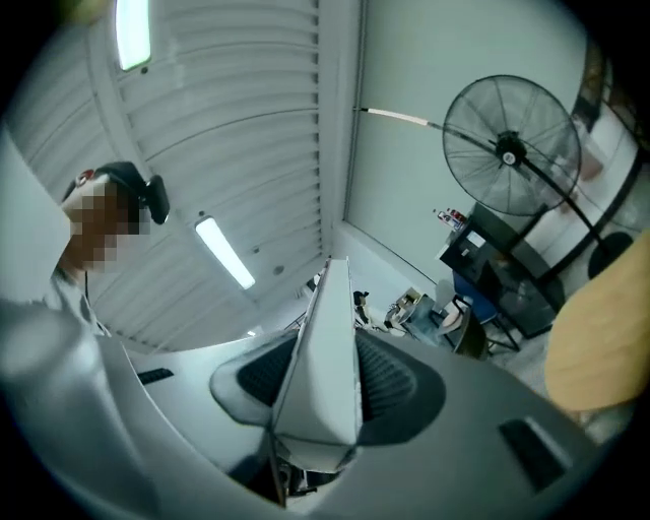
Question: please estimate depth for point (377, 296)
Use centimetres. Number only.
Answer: 278

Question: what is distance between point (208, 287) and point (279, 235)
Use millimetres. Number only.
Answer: 1318

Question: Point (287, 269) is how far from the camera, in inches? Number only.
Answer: 117

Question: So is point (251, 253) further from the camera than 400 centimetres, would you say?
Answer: no

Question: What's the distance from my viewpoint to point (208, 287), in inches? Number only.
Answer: 71

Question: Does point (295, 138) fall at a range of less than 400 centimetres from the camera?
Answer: yes

